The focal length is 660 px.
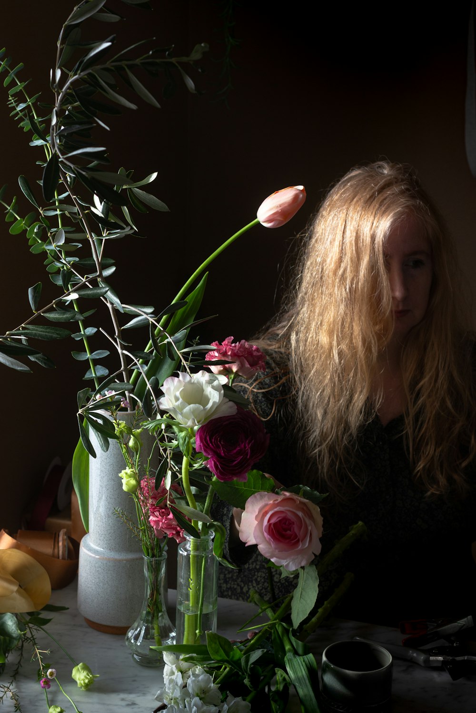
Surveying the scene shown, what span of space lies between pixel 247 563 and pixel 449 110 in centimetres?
195

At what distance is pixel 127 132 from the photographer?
1.93 metres

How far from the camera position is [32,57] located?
1347 mm

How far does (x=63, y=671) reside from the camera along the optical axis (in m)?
0.77

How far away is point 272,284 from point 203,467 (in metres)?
2.04

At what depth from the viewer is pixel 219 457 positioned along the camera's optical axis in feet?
1.89

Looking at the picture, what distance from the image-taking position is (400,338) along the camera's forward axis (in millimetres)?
1280

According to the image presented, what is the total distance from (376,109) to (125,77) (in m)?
2.09

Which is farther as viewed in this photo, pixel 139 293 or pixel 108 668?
pixel 139 293

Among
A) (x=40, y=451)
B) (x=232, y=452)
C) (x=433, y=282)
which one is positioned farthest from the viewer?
(x=40, y=451)

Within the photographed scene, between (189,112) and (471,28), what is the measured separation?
107 centimetres

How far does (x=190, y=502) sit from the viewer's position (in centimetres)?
66

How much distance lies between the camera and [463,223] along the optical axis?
2.47 m

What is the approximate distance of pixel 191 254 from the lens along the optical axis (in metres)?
2.71

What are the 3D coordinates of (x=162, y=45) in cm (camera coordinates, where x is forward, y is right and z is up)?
(226, -26, 106)

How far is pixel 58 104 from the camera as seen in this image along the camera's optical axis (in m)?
0.62

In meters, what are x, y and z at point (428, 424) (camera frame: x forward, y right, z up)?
(1.25, 0.36, -0.13)

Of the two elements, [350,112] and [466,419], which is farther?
[350,112]

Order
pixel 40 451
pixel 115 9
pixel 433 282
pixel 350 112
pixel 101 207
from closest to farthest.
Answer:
pixel 101 207 → pixel 433 282 → pixel 40 451 → pixel 115 9 → pixel 350 112

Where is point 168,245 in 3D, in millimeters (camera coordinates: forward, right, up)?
(2439, -254, 407)

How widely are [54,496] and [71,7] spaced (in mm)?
1074

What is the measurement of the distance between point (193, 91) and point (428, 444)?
33.6 inches

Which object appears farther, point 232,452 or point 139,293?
point 139,293
